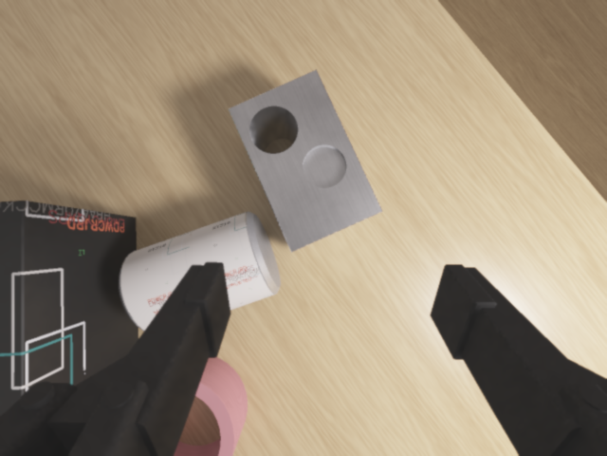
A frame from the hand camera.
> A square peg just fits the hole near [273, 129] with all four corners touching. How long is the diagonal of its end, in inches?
About 1.5 inches.
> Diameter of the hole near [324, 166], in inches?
About 1.3 inches.
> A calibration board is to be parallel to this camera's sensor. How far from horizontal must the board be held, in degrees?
About 3°.
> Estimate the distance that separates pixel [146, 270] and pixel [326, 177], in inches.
About 6.0 inches.
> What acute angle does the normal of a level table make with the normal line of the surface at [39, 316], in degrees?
About 90°.
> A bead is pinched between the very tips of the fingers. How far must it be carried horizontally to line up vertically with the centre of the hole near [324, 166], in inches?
About 2.9 inches.
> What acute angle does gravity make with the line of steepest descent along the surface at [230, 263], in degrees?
About 88°.
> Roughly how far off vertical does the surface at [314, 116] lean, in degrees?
About 90°.
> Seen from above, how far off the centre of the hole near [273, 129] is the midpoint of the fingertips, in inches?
About 4.3 inches.
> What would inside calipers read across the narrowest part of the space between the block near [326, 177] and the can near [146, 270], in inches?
About 0.7 inches.
